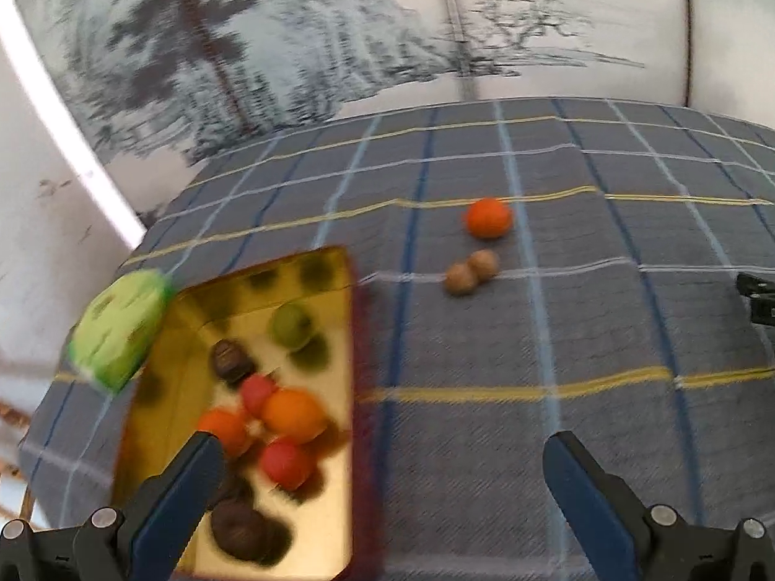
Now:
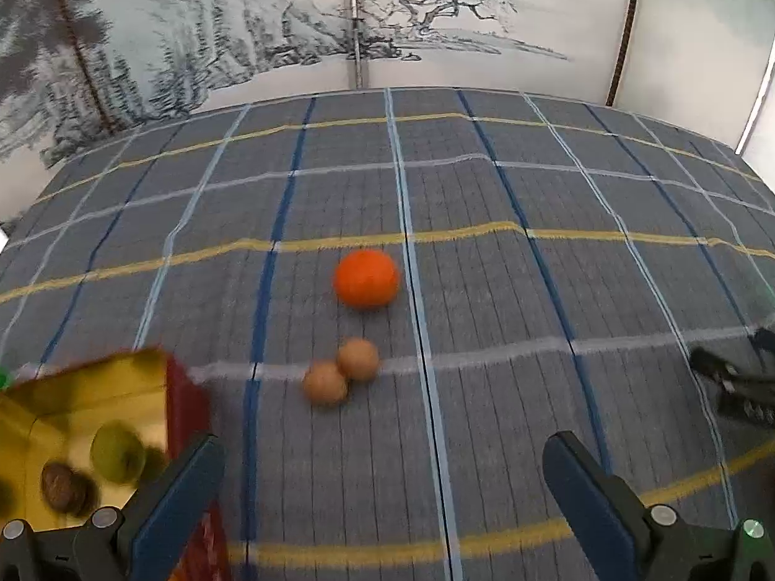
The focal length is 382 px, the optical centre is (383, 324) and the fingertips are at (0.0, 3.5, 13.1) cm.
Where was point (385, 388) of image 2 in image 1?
[502, 286]
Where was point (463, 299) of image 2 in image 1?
[558, 236]
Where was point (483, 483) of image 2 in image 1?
[575, 348]
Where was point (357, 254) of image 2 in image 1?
[481, 200]
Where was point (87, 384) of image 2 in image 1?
[248, 296]
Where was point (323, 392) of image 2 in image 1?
[458, 283]
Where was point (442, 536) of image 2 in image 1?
[544, 383]
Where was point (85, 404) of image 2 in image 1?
[246, 310]
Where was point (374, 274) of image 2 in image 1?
[495, 213]
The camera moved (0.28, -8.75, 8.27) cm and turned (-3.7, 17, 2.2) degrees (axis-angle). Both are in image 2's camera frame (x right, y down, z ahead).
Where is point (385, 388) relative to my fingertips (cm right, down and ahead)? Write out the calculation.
In image 1: (502, 286)
Lens distortion: small
Corrected for the turn = (502, 286) rotated by (3.7, -17, -2.2) degrees = (384, 261)
Shift in y = 261 - 388 = -127 px
Pixels from centre = 261 - 324 = -63 px
Depth = (focal length * move down - pixels from centre * move ahead) / shift = (382 * (-8.75) - (-63) * 8.27) / (-127) = (-3342.5 - (-521.01)) / (-127) = -2821.49 / (-127) = 22.2 cm
Right of the camera = (x - centre x) * depth / focal length = (385 - 383) * 22.2 / 382 = 0.1 cm
Down from the camera = (y - centre y) * depth / focal length = (388 - 324) * 22.2 / 382 = 3.7 cm
From the fingertips = (right, down, depth) - fingertips = (0.1, 3.7, 22.2) - (0.0, 3.5, 13.1) = (0.1, 0.2, 9.1) cm
Between the fingers? no
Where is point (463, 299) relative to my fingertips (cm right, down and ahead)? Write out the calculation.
In image 1: (558, 236)
Lens distortion: too large to triangulate
Depth by eye ≈ 25.3 cm
Right of the camera = (x - centre x) * depth / focal length = (463 - 383) * 25.3 / 382 = 5.3 cm
Down from the camera = (y - centre y) * depth / focal length = (299 - 324) * 25.3 / 382 = -1.7 cm
From the fingertips = (right, down, depth) - fingertips = (5.3, -1.7, 25.3) - (0.0, 3.5, 13.1) = (5.3, -5.2, 12.2) cm
Between the fingers? no
